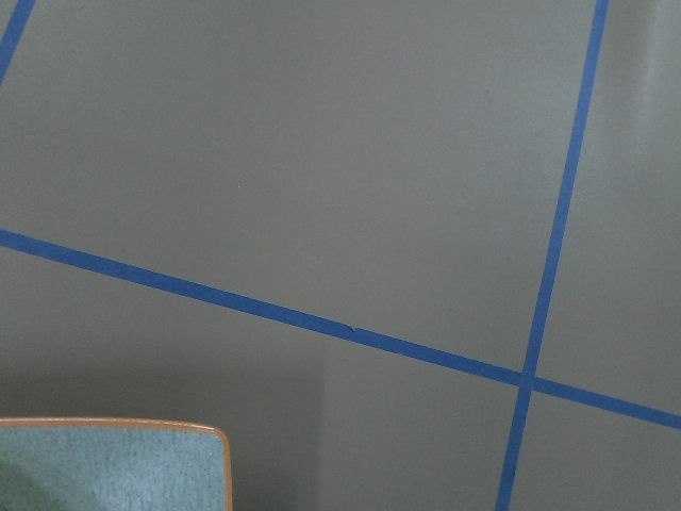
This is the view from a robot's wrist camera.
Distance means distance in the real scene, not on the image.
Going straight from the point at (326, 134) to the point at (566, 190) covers 19.0 centimeters.
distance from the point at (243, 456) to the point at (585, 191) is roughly 31.7 centimeters
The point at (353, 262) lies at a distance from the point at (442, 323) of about 7.7 centimeters.
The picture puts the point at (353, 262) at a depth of 34.6 centimeters.
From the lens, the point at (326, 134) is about 35.2 centimeters away.
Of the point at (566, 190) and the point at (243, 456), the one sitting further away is the point at (566, 190).
